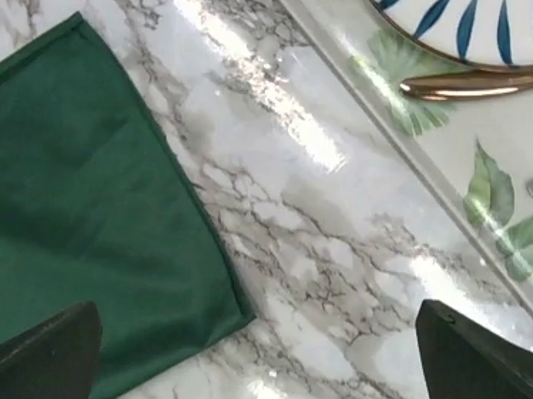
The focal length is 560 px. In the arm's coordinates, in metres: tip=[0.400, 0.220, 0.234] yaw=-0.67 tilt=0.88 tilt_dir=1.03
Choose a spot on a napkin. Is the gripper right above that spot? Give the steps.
Napkin: at (39, 195)
Going straight down, the gripper lands at: (322, 271)
Gap right in the picture ~ -0.198 m
Gap up in the picture ~ 0.054 m
Picture right, in the arm's axes = (cos(yaw), sin(yaw)) = (cos(-0.67), sin(-0.67)) = (0.784, -0.621)
Picture up, in the arm's axes = (-sin(yaw), cos(yaw)) = (0.621, 0.784)
Move = gap right * picture right + gap up * picture up = -0.198 * (0.784, -0.621) + 0.054 * (0.621, 0.784) = (-0.122, 0.165) m
Goal = tip + move = (0.400, 0.220) + (-0.122, 0.165) = (0.278, 0.385) m
Distance to move = sqrt((-0.122)**2 + 0.165**2) = 0.205 m
Lined up (within 0.02 m)? 0.205 >= 0.02, so no
